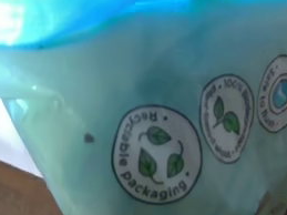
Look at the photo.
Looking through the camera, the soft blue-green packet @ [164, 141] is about 6.8 centimetres away.
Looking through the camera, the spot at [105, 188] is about 6.6 centimetres away.
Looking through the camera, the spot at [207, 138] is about 7.2 centimetres away.
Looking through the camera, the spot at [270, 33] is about 8.2 centimetres away.
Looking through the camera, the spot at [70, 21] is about 6.9 centimetres away.
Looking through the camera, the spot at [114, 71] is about 6.8 centimetres away.
